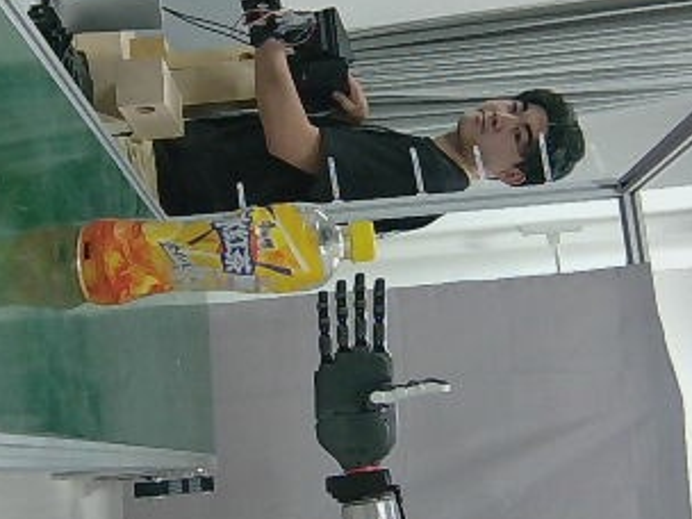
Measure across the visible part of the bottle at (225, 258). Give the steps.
Actual size ≈ 5.8 cm
Edges: (223, 214), (228, 289)
Apparent size = √((228 − 223)² + (289 − 214)²) = 75 px
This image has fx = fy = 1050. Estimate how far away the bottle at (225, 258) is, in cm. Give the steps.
Distance from the camera = focal length × actual size ÷ apparent size = 1050 × 5.8 ÷ 75 = 81.2 cm
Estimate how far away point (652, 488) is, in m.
1.718
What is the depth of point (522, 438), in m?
1.753
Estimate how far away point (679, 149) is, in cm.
154.9
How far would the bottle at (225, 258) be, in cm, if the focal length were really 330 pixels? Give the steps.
Distance from the camera = focal length × actual size ÷ apparent size = 330 × 5.8 ÷ 75 = 25.5 cm
